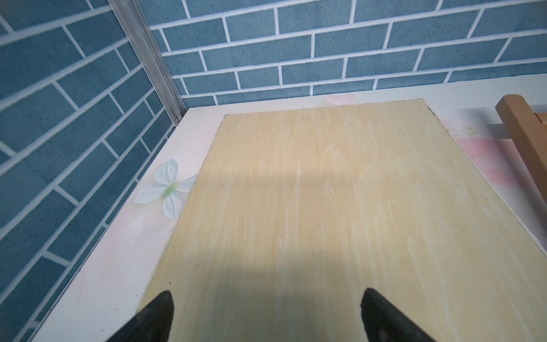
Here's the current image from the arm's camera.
end effector to the board seen at (325, 192) axial = 12 cm.
the board seen at (325, 192) offset left or right = Right 6 cm.
